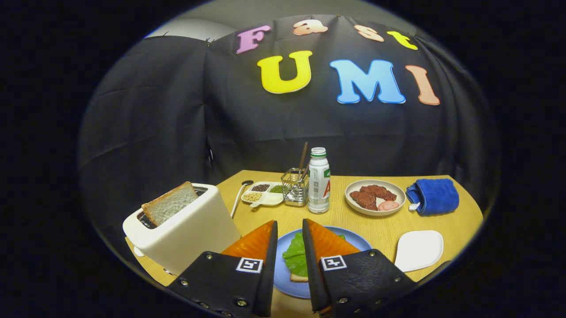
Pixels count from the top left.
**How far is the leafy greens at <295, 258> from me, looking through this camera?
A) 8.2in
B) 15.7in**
A

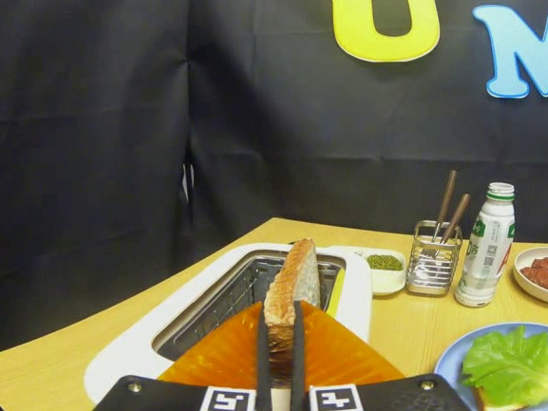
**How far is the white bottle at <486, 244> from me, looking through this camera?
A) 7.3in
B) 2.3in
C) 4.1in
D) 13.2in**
D

